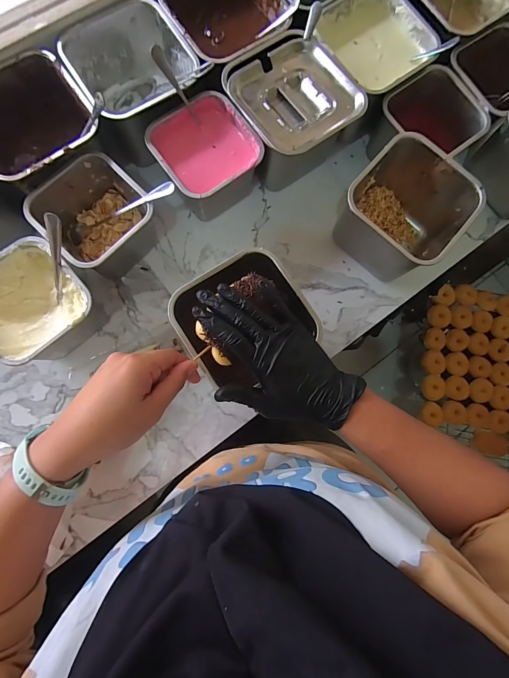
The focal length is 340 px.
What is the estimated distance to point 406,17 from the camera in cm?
44.4

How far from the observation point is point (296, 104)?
0.417 meters

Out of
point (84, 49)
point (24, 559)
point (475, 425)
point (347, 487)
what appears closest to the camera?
point (347, 487)

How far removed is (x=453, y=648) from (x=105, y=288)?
0.485m

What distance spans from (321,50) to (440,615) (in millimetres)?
544

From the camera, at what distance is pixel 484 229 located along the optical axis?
1.714 feet

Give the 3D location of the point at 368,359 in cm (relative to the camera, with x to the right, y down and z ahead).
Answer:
(46.3, 8.2, 136.1)

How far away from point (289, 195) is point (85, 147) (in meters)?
0.276

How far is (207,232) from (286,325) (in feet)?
0.786

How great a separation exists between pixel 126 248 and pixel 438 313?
94.9cm

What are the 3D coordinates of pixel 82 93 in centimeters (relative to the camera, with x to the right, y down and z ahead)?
(-20.2, -28.7, 39.3)

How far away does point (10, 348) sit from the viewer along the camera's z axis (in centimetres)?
37.3

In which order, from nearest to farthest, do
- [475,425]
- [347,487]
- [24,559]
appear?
[347,487] < [24,559] < [475,425]

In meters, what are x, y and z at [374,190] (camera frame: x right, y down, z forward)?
(0.177, -0.219, 0.495)

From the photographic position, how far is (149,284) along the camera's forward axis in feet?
1.562

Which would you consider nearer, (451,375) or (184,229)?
(184,229)

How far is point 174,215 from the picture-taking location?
19.26 inches

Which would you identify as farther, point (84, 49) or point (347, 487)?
point (84, 49)

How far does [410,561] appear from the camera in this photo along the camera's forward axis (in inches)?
6.70

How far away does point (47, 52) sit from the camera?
39.5 cm

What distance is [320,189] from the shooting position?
20.17 inches

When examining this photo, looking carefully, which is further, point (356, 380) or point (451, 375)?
point (451, 375)

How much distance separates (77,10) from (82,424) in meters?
0.484
